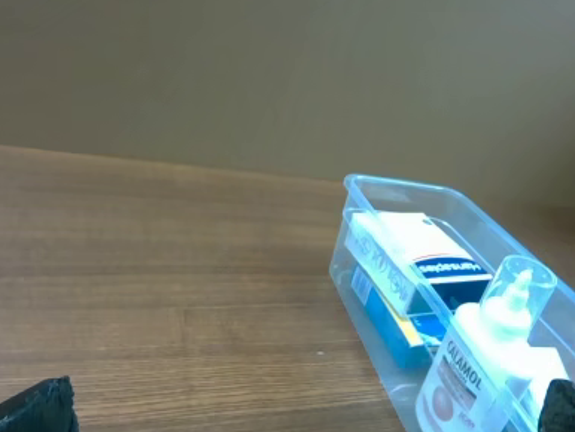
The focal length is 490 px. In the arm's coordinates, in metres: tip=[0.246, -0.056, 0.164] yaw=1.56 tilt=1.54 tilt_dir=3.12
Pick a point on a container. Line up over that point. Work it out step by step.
Container: pixel (399, 186)
Spot straight below the gripper: below the picture
Error right in the picture: about 0.106 m
Error up in the picture: about 0.352 m
Picture right, in the arm's axes = (cos(yaw), sin(yaw)) = (cos(1.56), sin(1.56)) = (0.011, 1.000)
Picture up, in the arm's axes = (-sin(yaw), cos(yaw)) = (-1.000, 0.011)
Move = error right * picture right + error up * picture up = 0.106 * (0.011, 1.000) + 0.352 * (-1.000, 0.011) = (-0.351, 0.110) m
Goal = tip + move = (0.246, -0.056) + (-0.351, 0.110) = (-0.105, 0.054) m
Distance to move = sqrt((-0.351)^2 + 0.110^2) = 0.368 m
Lined up before moving (within 0.02 m)? 0.368 >= 0.02, so no
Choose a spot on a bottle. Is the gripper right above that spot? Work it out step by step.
Bottle: pixel (467, 388)
Spot straight below the gripper: below the picture
Error right in the picture: about 0.121 m
Error up in the picture: about 0.133 m
Picture right, in the arm's axes = (cos(yaw), sin(yaw)) = (cos(1.56), sin(1.56)) = (0.011, 1.000)
Picture up, in the arm's axes = (-sin(yaw), cos(yaw)) = (-1.000, 0.011)
Move = error right * picture right + error up * picture up = 0.121 * (0.011, 1.000) + 0.133 * (-1.000, 0.011) = (-0.132, 0.122) m
Goal = tip + move = (0.246, -0.056) + (-0.132, 0.122) = (0.114, 0.066) m
Distance to move = sqrt((-0.132)^2 + 0.122^2) = 0.180 m
Lined up (within 0.02 m)? 0.180 >= 0.02, so no
